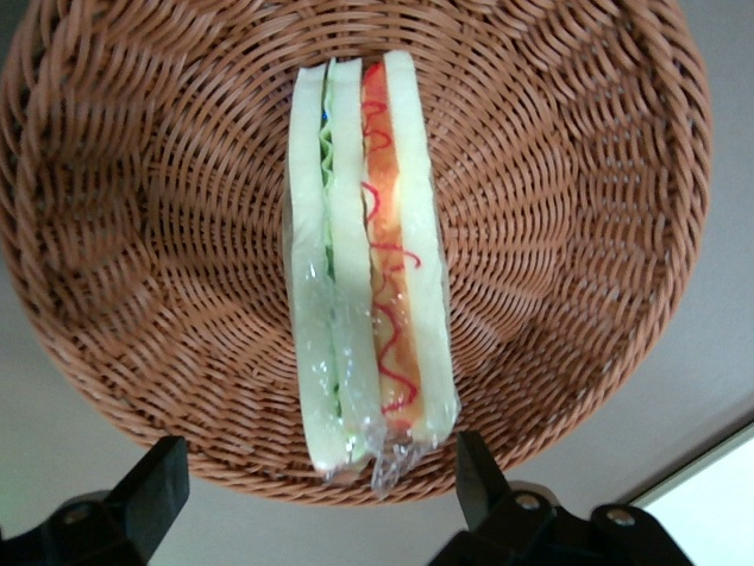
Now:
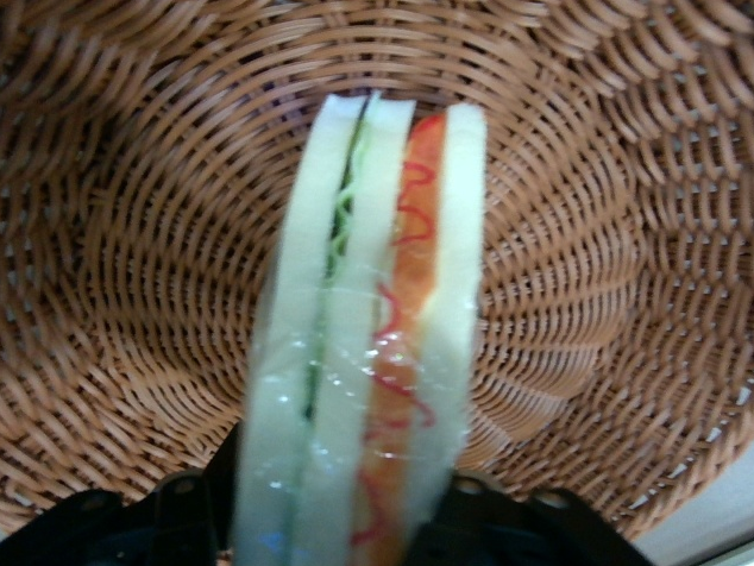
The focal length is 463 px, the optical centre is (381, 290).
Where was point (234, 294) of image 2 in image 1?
[260, 234]
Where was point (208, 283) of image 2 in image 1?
[240, 227]
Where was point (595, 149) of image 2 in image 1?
[517, 80]
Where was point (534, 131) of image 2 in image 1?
[465, 72]
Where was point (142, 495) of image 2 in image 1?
[209, 407]
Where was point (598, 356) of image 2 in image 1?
[558, 255]
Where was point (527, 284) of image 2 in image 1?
[483, 194]
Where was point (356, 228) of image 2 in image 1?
[337, 151]
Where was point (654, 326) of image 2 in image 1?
[596, 220]
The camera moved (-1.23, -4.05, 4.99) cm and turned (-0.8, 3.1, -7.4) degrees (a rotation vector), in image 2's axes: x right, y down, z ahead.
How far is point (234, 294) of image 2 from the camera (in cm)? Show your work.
In image 1: (260, 234)
Lens distortion: small
Corrected for the turn = (260, 234) rotated by (0.8, -3.1, 7.4) degrees = (241, 210)
Shift in y = 210 - 294 = -84 px
Pixels from centre = 210 - 290 = -80 px
Depth = (focal length * move down - pixels from centre * move ahead) / shift = (463 * (-4.05) - (-80) * 4.99) / (-84) = (-1875.15 - (-399.2)) / (-84) = -1475.95 / (-84) = 17.6 cm
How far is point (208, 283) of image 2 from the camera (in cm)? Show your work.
In image 1: (240, 227)
Lens distortion: small
Corrected for the turn = (240, 227) rotated by (0.8, -3.1, 7.4) degrees = (222, 200)
Shift in y = 200 - 283 = -83 px
Pixels from centre = 200 - 290 = -90 px
Depth = (focal length * move down - pixels from centre * move ahead) / shift = (463 * (-4.05) - (-90) * 4.99) / (-83) = (-1875.15 - (-449.1)) / (-83) = -1426.05 / (-83) = 17.2 cm
